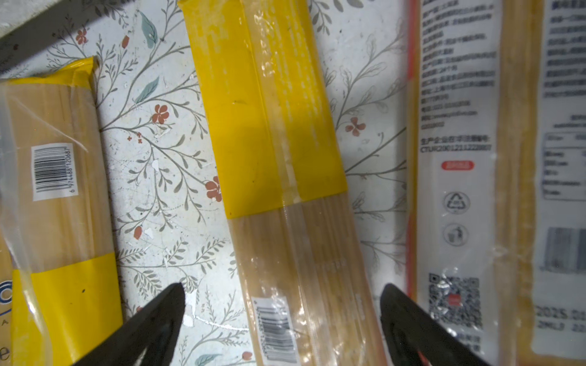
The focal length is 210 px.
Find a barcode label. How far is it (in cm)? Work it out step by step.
Position in the image: (53, 176)
Edge pixels: (49, 144), (56, 197)
Size in pixels = sqrt((56 - 49)^2 + (197 - 144)^2) = 53 px
Actual size ≈ 3.8 cm
Distance from the camera = focal length * actual size / size in pixels = 210 * 3.8 / 53 = 15.1 cm
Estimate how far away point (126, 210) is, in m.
0.174
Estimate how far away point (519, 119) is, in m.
0.099
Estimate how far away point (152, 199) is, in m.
0.169
